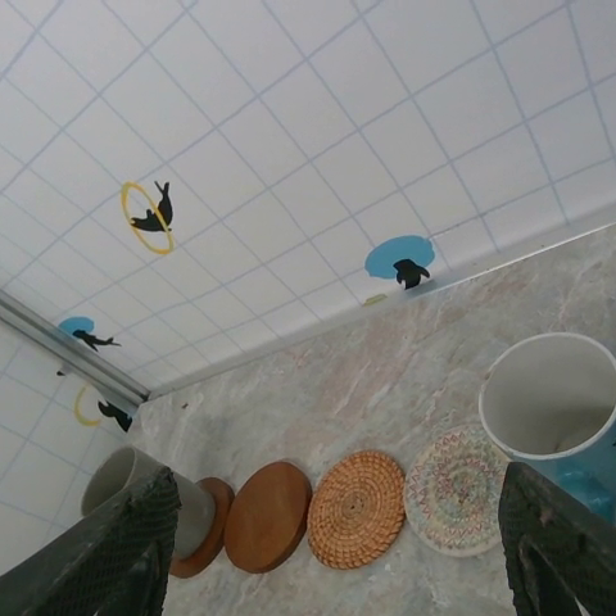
**Question:** Based on this camera view, which vertical direction (up or down) moves the gripper toward the brown coaster near <356, 510>?
**Answer:** down

**Question:** Does steering the gripper right carry it toward the brown coaster near <356, 510>? (Y/N)
**Answer:** Y

